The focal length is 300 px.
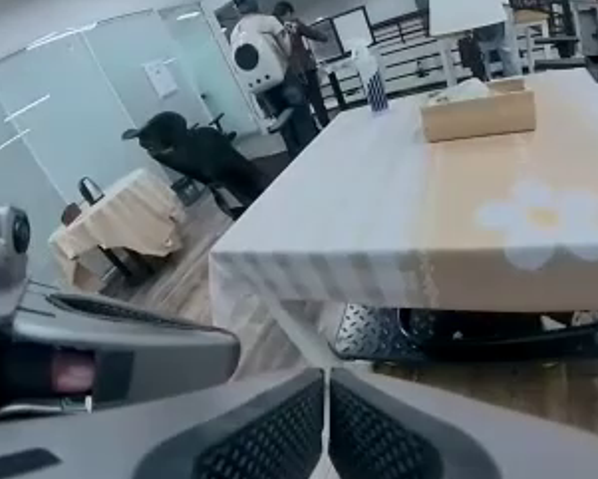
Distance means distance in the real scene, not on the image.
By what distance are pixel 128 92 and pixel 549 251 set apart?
13.099 feet

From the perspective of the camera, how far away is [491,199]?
37.7 cm

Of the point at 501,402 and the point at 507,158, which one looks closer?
the point at 507,158

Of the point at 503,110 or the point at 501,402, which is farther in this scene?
the point at 501,402

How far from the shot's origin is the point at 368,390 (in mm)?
88

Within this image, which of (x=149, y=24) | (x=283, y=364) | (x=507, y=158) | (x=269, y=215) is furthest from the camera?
(x=149, y=24)

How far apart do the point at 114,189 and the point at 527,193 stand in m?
2.689

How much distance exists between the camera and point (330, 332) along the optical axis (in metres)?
1.256

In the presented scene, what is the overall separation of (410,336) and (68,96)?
142.90 inches

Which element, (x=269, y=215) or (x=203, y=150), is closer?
(x=269, y=215)

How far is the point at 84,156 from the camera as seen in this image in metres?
2.704

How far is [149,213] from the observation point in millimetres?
2297

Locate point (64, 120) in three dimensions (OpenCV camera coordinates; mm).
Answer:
(-2371, -1150, 2515)

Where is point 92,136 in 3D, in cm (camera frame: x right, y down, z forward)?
(-218.0, -104.6, 276.3)

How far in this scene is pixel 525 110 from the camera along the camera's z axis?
451 millimetres

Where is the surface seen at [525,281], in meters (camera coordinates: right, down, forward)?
(0.284, 0.056, 0.317)

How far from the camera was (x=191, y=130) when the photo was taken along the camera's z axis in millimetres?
1252

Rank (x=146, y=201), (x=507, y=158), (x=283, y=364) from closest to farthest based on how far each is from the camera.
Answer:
(x=507, y=158) → (x=283, y=364) → (x=146, y=201)

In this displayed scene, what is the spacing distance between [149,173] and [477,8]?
2628 millimetres

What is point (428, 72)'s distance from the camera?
11.186ft

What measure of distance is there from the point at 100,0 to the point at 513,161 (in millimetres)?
4397

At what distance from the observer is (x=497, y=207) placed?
1.184 feet

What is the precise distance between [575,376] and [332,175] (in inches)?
38.20
